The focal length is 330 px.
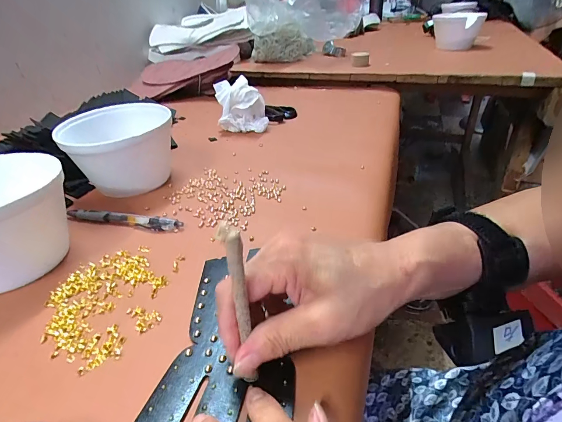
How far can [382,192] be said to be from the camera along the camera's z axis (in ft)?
1.377

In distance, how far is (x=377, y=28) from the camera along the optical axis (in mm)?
1096

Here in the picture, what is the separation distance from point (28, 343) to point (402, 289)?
10.12 inches

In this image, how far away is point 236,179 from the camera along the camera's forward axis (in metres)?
0.423

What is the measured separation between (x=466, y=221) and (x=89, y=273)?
0.309 meters

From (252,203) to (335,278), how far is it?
211 millimetres

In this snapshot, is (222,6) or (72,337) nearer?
(72,337)

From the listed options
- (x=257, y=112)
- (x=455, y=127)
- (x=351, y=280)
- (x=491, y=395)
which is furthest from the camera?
(x=455, y=127)

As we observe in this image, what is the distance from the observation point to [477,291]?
0.228 m

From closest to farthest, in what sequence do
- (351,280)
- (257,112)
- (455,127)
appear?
(351,280) < (257,112) < (455,127)

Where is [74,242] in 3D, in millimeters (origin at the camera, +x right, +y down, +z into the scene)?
(-210, 32, 339)

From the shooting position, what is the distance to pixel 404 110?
1911 mm

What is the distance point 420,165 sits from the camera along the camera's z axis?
176.0cm

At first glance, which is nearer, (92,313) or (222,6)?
(92,313)

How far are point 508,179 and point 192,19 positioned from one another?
934 millimetres

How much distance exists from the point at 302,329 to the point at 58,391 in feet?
0.522

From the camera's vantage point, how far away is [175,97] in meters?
0.781

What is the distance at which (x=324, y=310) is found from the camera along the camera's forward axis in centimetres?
17.7

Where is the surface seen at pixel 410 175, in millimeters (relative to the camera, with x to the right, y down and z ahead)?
(693, -188, 1783)

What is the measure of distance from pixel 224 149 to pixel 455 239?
36.5 cm

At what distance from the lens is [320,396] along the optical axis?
196mm

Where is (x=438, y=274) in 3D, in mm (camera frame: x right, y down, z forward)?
(99, 40, 210)
